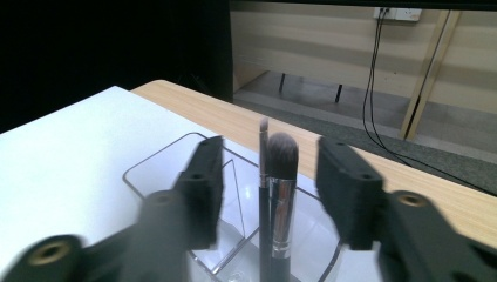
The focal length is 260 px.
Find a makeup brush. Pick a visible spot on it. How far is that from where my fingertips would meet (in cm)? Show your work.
Where the fingertips would meet: pixel (268, 155), depth ≈ 11.2 cm
Makeup brush: pixel (281, 143), depth ≈ 13.8 cm
Forward = object depth − fingertip depth = 13.8 − 11.2 = 2.6 cm
Right of the fingertips ≈ 1.0 cm
Down from the fingertips ≈ -0.5 cm
Straight-line distance = √(forward² + right² + down²) = √(2.6² + 1.0² + (-0.5)²) = 2.8 cm
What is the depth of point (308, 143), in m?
0.359
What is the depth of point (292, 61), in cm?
147.4
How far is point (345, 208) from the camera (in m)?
0.078
